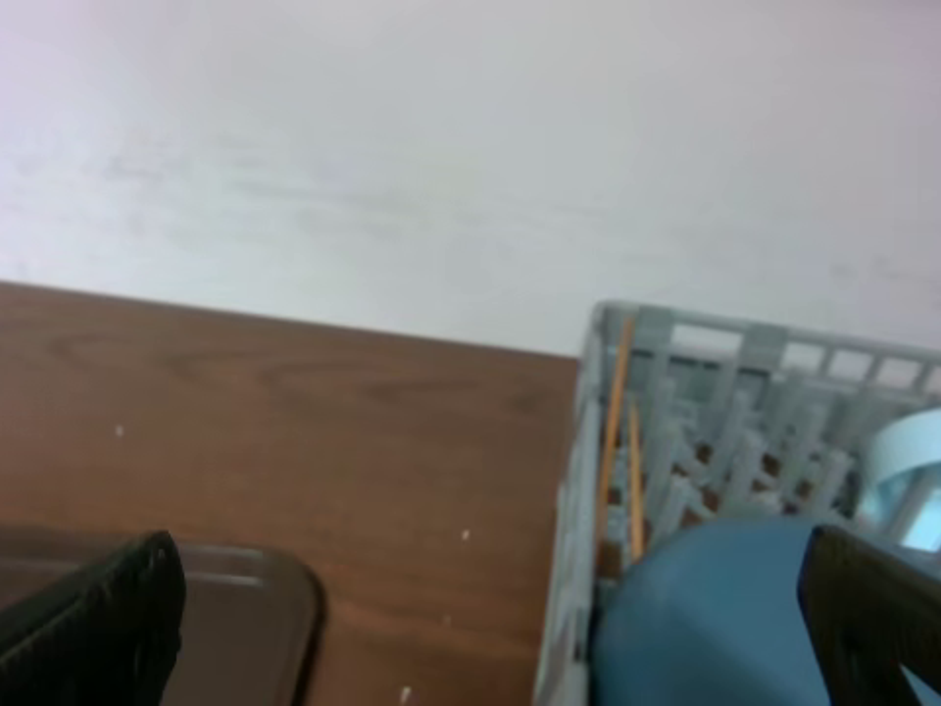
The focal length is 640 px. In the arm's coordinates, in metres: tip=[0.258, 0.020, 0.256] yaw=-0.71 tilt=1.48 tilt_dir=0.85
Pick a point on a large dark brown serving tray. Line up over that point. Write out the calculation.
Large dark brown serving tray: at (247, 587)
Where the gripper would land: below the picture
Gap right in the picture ≈ -0.127 m
Gap up in the picture ≈ 0.200 m
Picture right, in the arm's axes = (cos(yaw), sin(yaw)) = (cos(-0.71), sin(-0.71)) = (0.758, -0.652)
Picture up, in the arm's axes = (-sin(yaw), cos(yaw)) = (0.652, 0.758)
Move = gap right · picture right + gap up · picture up = -0.127 · (0.758, -0.652) + 0.200 · (0.652, 0.758) = (0.034, 0.234) m
Goal = tip + move = (0.258, 0.020) + (0.034, 0.234) = (0.292, 0.254) m
Length of the move = √(0.034² + 0.234²) = 0.236 m
Lined up before moving (within 0.02 m)? 0.236 ≥ 0.02, so no
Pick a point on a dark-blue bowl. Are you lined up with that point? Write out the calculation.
Dark-blue bowl: at (716, 608)
Where the gripper would land: below the picture
Gap right in the picture ≈ 0.117 m
Gap up in the picture ≈ 0.126 m
Picture right, in the arm's axes = (cos(yaw), sin(yaw)) = (cos(-0.71), sin(-0.71)) = (0.758, -0.652)
Picture up, in the arm's axes = (-sin(yaw), cos(yaw)) = (0.652, 0.758)
Move = gap right · picture right + gap up · picture up = 0.117 · (0.758, -0.652) + 0.126 · (0.652, 0.758) = (0.171, 0.019) m
Goal = tip + move = (0.258, 0.020) + (0.171, 0.019) = (0.429, 0.039) m
Length of the move = √(0.171² + 0.019²) = 0.172 m
Lined up (within 0.02 m)? 0.172 ≥ 0.02, so no
